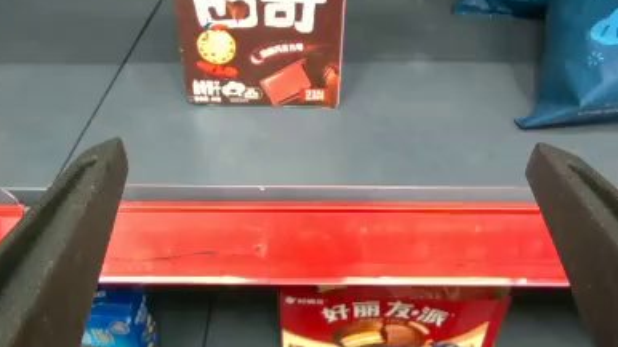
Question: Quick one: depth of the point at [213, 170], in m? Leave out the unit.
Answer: 0.258

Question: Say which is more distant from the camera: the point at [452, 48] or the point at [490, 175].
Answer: point at [452, 48]

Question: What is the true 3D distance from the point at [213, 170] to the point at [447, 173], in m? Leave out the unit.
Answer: 0.114

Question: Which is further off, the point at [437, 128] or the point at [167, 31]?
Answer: point at [167, 31]

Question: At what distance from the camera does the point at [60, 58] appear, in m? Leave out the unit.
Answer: 0.357

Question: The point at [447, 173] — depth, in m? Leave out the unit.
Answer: 0.254

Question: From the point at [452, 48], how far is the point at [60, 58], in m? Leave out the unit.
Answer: 0.272

